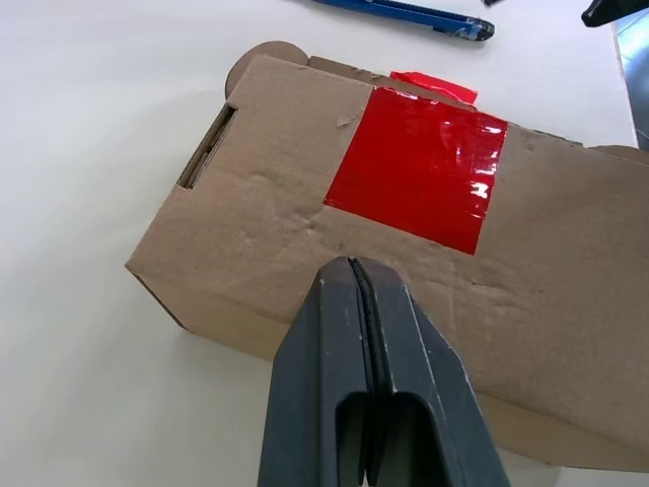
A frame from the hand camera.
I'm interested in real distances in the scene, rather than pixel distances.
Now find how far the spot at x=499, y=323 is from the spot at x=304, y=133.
about 7.4 centimetres
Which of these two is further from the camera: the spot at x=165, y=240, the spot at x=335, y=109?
the spot at x=335, y=109
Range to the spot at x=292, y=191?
about 11.0 centimetres
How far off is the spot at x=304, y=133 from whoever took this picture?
about 11.8 centimetres
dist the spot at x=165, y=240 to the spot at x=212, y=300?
about 2.0 centimetres
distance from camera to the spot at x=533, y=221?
about 10.9 centimetres
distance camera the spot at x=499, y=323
about 9.7 centimetres
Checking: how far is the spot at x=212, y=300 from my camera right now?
about 9.9 centimetres
